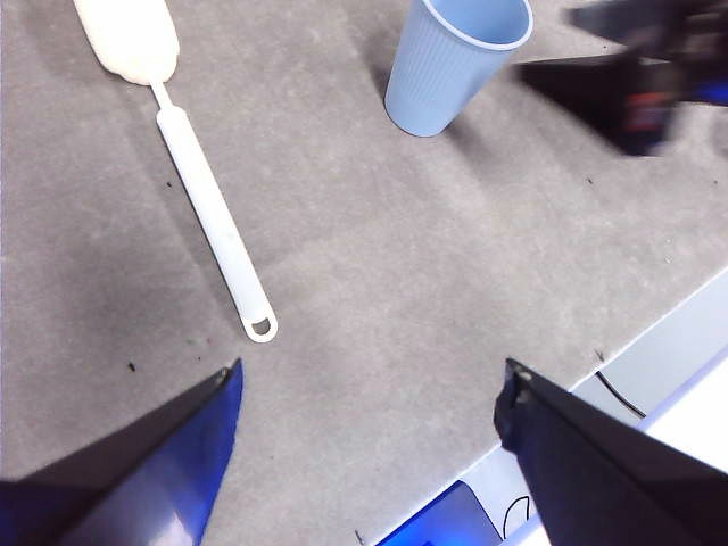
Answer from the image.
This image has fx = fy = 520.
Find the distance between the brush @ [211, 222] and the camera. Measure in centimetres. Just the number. 32.5
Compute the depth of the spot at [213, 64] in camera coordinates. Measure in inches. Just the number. 15.5
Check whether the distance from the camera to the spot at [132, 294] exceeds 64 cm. no
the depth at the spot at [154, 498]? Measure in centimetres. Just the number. 8.9
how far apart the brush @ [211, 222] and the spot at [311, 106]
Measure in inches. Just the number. 5.4
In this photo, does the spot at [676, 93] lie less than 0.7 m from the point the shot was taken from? yes
